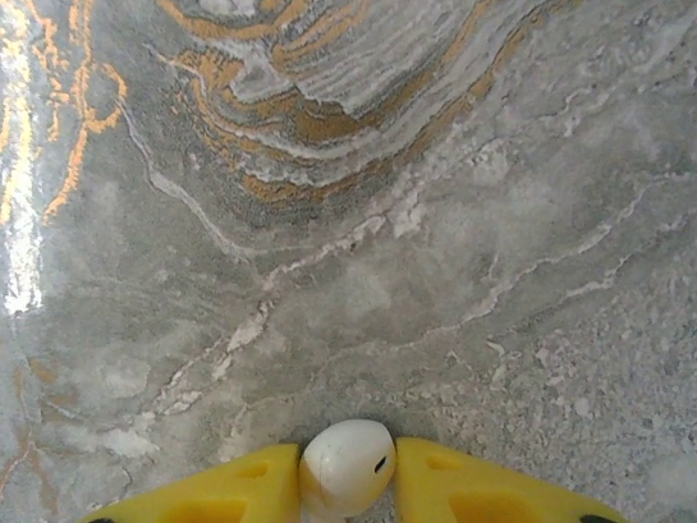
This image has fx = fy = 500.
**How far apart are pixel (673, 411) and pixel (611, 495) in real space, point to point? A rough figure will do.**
21 mm

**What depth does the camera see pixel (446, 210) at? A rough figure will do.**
81 mm

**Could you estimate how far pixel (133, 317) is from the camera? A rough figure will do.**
84 mm

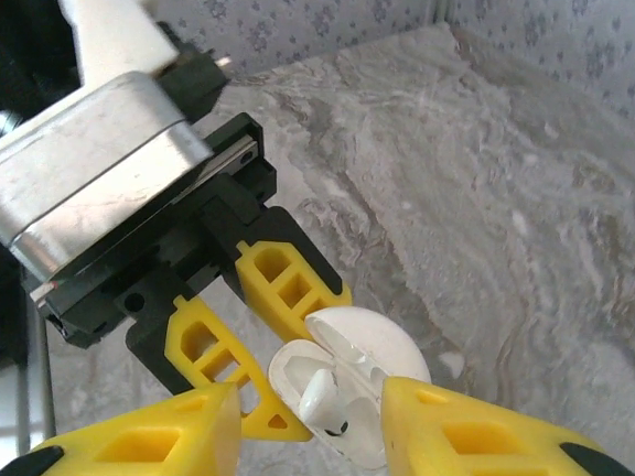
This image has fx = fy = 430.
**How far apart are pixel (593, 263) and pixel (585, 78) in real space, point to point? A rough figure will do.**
346 mm

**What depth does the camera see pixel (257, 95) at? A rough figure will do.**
622 mm

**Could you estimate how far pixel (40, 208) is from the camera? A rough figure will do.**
70 mm

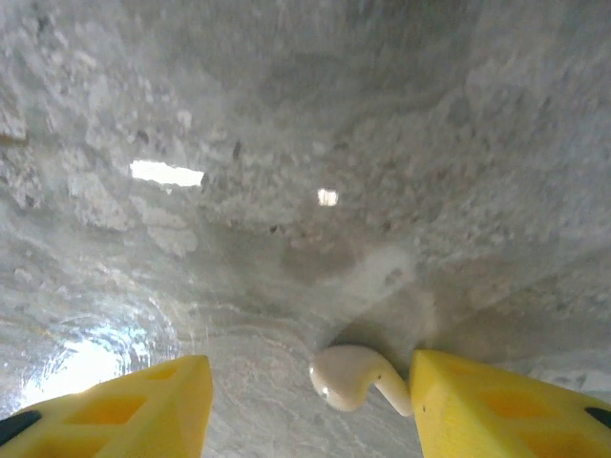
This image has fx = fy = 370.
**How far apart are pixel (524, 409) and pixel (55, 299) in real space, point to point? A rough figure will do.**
122 mm

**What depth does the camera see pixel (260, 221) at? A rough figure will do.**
76 mm

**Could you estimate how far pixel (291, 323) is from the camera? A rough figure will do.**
94 mm

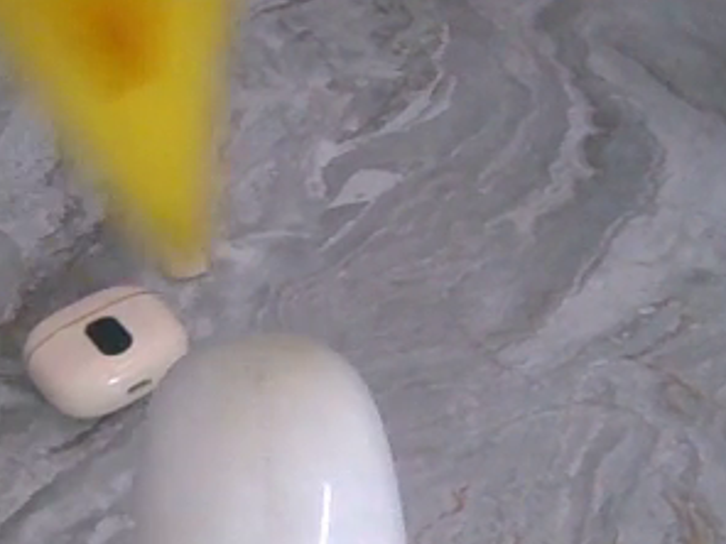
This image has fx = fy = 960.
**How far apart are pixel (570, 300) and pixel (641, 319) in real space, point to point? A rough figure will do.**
26 mm

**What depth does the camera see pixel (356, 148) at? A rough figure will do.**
448 mm

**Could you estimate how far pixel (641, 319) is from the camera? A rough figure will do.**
363 mm

